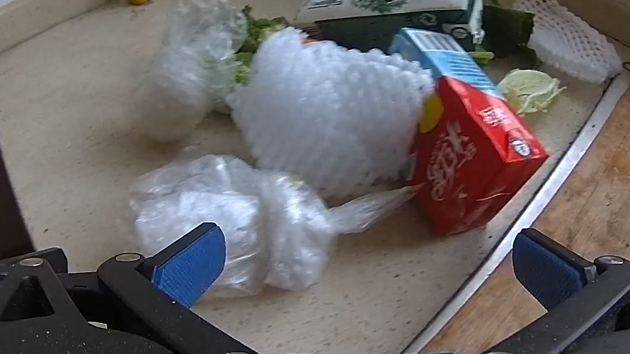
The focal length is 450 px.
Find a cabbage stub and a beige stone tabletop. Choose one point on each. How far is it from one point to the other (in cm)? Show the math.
Cabbage stub: pixel (532, 89), depth: about 34.6 cm
Beige stone tabletop: pixel (74, 107), depth: about 30.0 cm
Offset in the image plane: about 36.4 cm
Depth offset = 34.6 - 30.0 = 4.6 cm
Total distance = sqrt(offset in the image plane^2 + depth offset^2) = sqrt(36.4^2 + 4.6^2) = 36.7 cm
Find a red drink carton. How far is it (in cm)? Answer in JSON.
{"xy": [469, 167], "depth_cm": 23.2}
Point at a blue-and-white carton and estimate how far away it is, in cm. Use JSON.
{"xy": [445, 57], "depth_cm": 25.9}
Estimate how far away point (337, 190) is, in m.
0.251
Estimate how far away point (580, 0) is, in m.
0.487
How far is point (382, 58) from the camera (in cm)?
25.1
